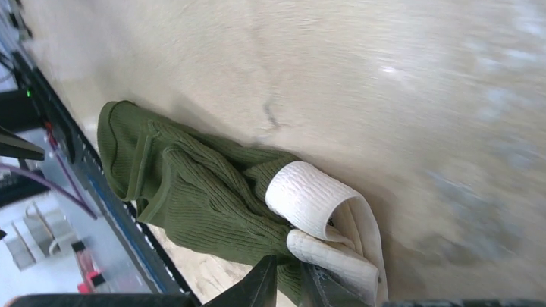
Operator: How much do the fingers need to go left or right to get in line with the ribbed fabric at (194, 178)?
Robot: 0.048 metres to the left
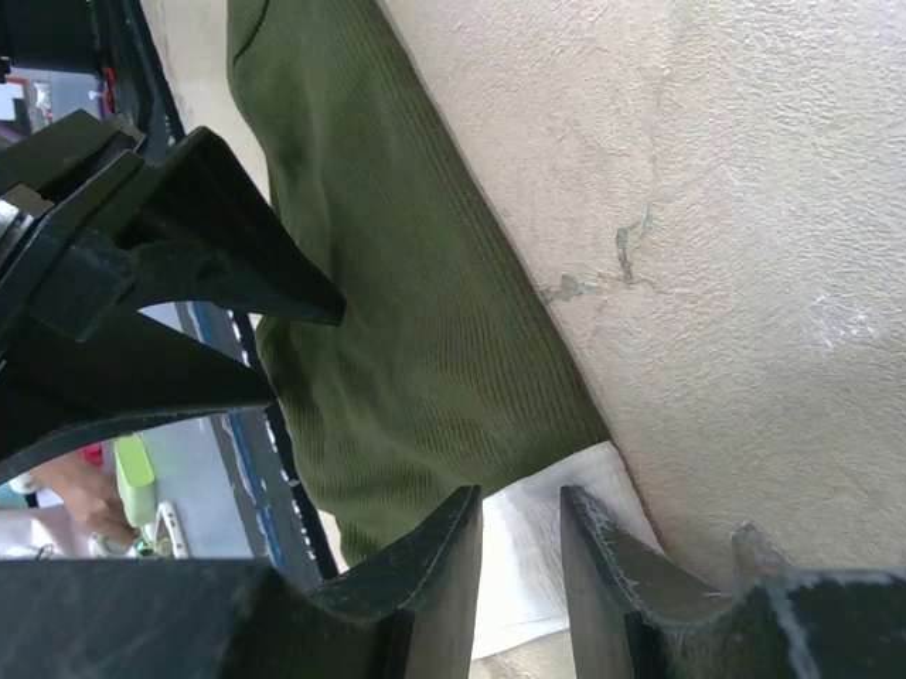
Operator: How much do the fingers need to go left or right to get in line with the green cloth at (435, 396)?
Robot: 0.025 metres to the left
